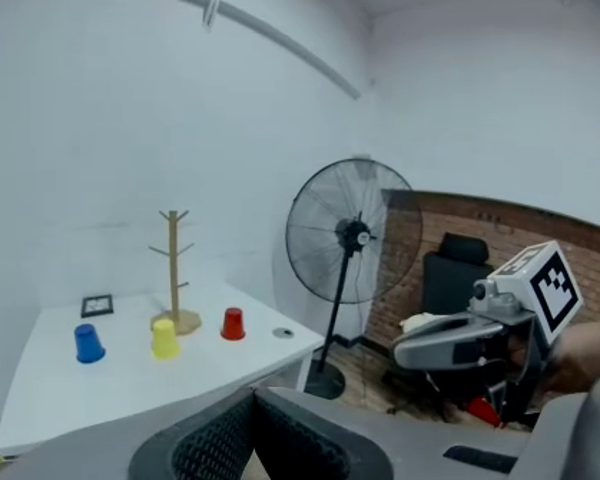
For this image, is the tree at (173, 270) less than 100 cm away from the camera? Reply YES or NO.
YES.
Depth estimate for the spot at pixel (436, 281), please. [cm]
Approximately 144.8 cm.
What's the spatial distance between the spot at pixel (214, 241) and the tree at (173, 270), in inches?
About 16.5 in, straight-line.
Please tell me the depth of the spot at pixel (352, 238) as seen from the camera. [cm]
Around 117.2 cm.
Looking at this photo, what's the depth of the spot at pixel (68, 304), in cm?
It's 48.0 cm away.
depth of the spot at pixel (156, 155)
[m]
Roughly 0.715 m.
